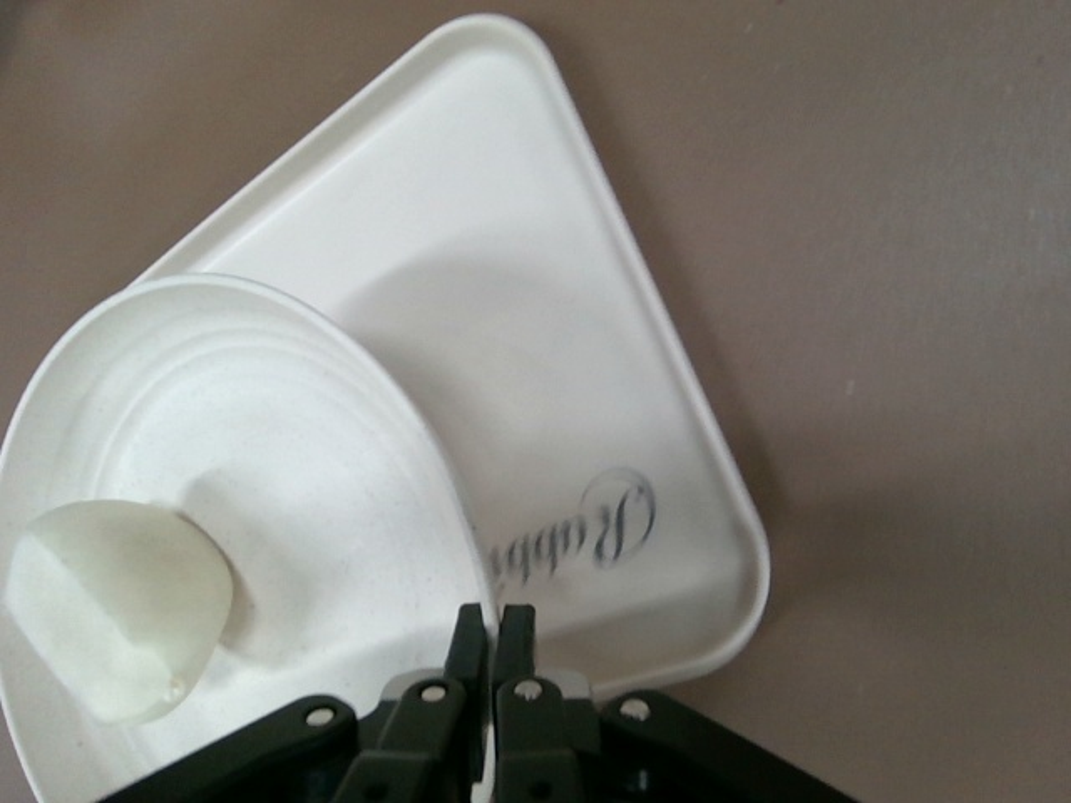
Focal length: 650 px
Need depth of the tray at pixel (553,335) from the camera.
210 mm
Does the bun at pixel (119,611) have a width larger than 200 mm?
No
The bun at pixel (119,611) — depth?
180 mm
What depth does the camera see the plate at pixel (253,469) at?
203 mm
